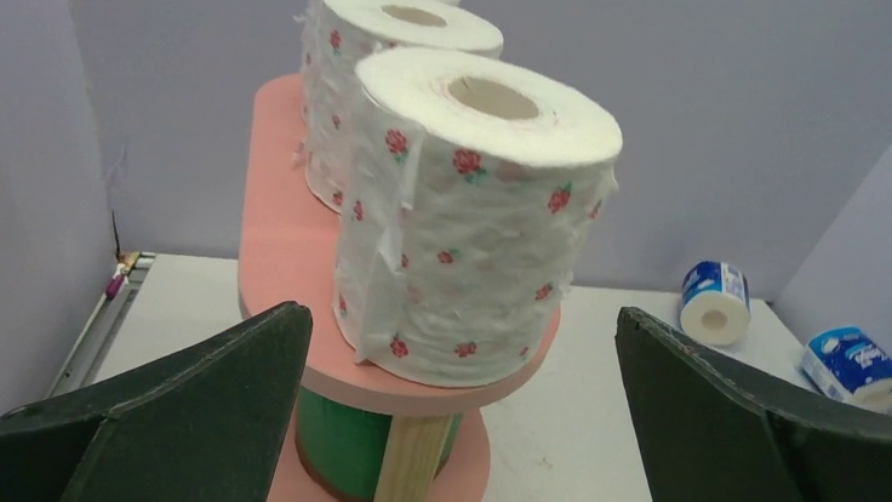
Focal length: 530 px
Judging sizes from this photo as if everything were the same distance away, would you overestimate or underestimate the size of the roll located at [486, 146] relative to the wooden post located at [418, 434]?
Overestimate.

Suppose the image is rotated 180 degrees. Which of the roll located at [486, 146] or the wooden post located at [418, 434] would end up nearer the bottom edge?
The roll.

